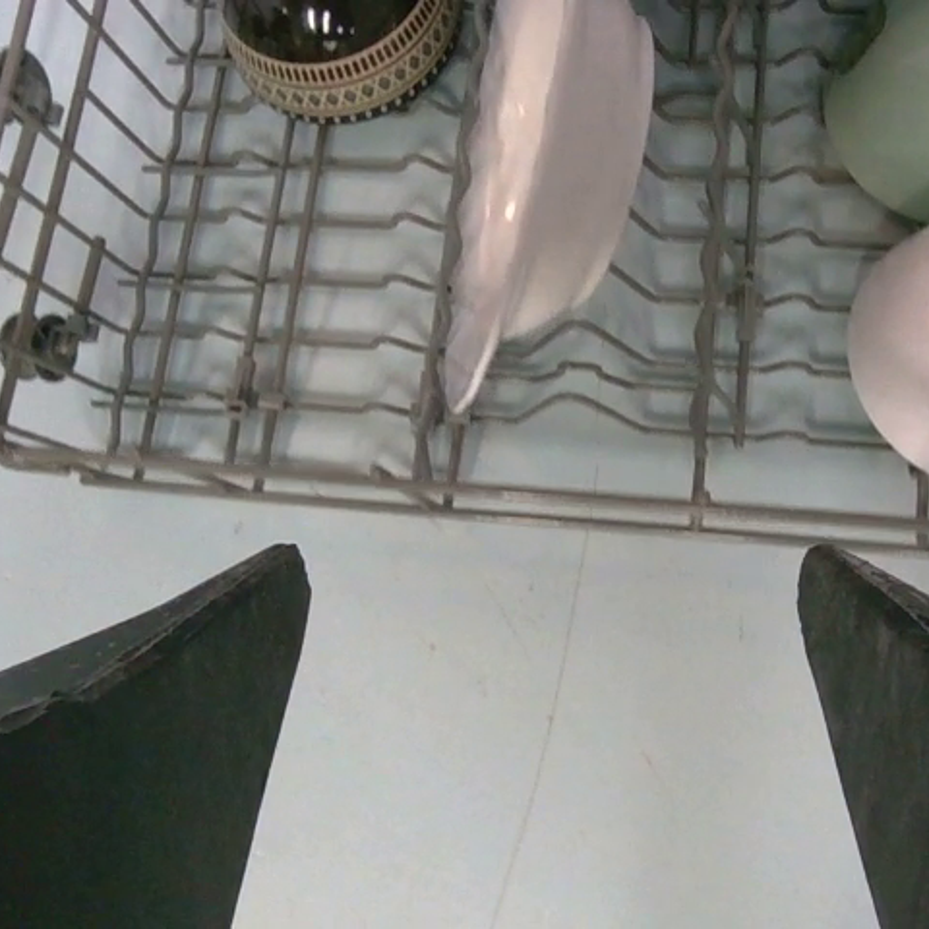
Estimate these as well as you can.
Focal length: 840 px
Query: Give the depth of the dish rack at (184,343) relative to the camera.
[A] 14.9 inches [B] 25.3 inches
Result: A
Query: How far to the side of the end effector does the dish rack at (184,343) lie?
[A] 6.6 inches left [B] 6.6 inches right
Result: A
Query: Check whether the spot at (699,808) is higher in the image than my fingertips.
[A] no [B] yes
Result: A
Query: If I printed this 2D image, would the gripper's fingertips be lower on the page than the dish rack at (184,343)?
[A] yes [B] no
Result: A
